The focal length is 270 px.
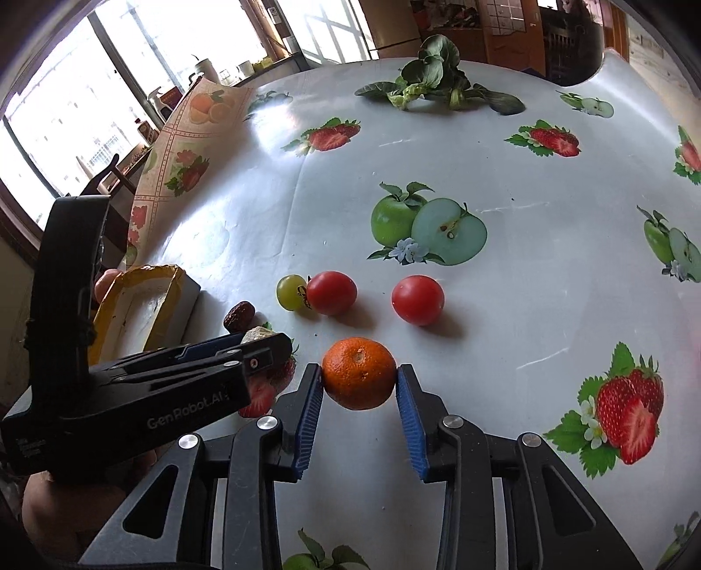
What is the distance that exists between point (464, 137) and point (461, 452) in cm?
27.8

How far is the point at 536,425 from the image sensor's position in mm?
109

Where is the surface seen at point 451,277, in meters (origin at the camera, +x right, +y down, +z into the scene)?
(0.063, -0.016, 0.175)

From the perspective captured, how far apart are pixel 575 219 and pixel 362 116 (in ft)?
0.852

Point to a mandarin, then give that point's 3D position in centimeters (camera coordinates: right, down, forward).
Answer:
[359, 373], at (0.1, 3.1, 11.3)

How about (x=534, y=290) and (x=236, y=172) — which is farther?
(x=236, y=172)

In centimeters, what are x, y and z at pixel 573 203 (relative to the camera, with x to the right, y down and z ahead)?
(18.2, -8.2, 16.2)

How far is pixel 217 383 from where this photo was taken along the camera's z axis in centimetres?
9.3

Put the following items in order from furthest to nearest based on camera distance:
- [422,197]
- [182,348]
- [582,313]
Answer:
[422,197], [182,348], [582,313]

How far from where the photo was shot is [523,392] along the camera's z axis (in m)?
0.122

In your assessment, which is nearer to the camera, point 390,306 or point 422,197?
point 390,306

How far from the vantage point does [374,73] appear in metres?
0.302

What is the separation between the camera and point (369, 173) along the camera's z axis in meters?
0.233

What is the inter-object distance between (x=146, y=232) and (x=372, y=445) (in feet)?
1.548

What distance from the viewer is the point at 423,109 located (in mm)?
259

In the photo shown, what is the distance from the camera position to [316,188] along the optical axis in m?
0.245

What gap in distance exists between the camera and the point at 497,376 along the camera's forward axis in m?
0.133

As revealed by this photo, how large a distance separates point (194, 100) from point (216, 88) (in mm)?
51
